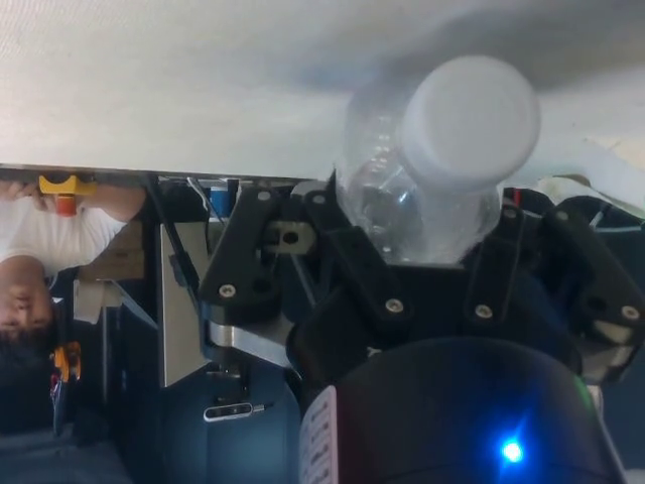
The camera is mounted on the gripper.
Find which of point [175, 194] and point [249, 441] lies farther from the camera.
a: point [249, 441] b: point [175, 194]
Answer: a
Which is farther out, point [283, 92] or the person located at [40, 262]?
a: the person located at [40, 262] b: point [283, 92]
Answer: a
How far away from the viewer does point [150, 290] sit?
a: 12 feet b: 6 feet c: 3 feet
Answer: a
